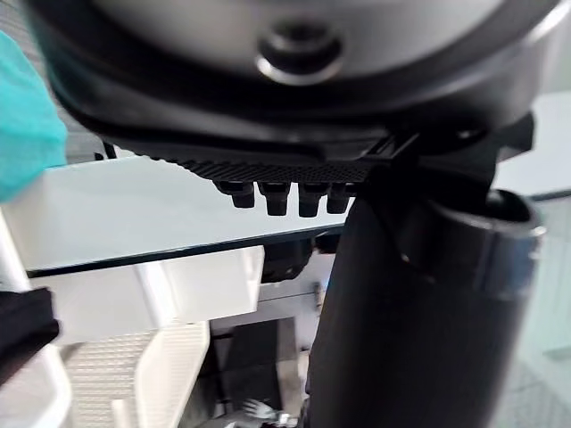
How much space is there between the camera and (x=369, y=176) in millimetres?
63

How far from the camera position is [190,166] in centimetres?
7.3

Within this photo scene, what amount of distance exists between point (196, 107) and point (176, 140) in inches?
0.41

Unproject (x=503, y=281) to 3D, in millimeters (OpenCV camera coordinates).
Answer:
(34, 9, 44)

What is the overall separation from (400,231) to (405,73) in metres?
0.026

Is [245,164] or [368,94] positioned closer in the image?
[368,94]

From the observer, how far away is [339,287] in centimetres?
6.7

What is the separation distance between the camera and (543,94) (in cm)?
19.6

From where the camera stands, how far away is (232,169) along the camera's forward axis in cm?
7.8

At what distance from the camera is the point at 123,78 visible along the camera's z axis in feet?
0.148

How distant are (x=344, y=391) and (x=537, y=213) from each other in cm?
5.5

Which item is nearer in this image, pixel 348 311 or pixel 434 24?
pixel 434 24

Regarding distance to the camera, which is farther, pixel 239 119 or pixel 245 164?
pixel 245 164

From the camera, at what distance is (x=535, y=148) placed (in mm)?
208

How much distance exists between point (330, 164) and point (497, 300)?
0.143 feet

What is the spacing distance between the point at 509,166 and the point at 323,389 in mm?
235

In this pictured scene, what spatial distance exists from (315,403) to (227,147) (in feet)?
0.231

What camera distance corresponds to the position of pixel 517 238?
4.3cm

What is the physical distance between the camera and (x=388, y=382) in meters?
0.055

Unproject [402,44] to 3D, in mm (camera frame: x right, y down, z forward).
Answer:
(16, -28, 40)

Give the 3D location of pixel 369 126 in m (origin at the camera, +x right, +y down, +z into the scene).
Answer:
(0.013, -0.018, 0.047)
